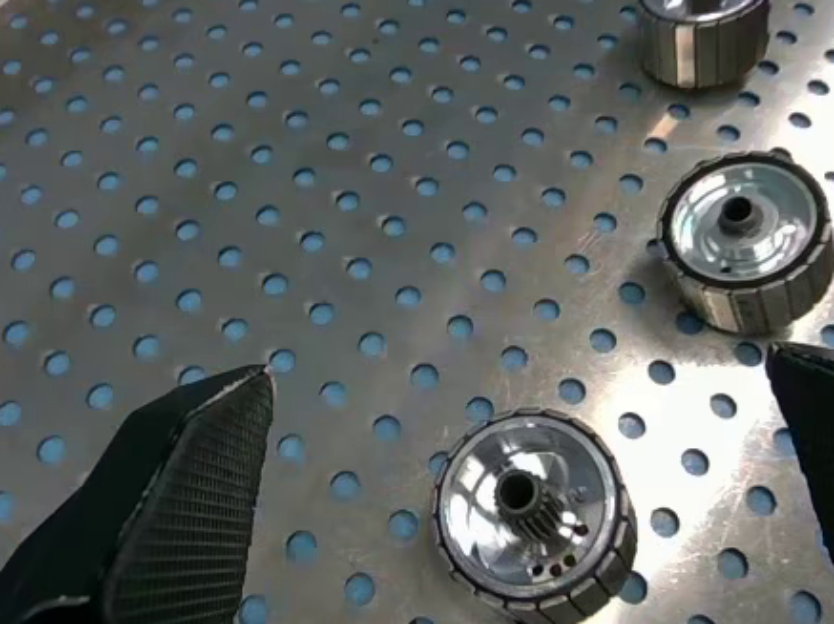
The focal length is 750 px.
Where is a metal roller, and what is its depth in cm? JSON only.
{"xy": [743, 229], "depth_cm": 17.4}
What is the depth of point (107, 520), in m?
0.07
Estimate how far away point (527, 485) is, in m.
0.15
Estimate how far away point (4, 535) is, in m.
0.17
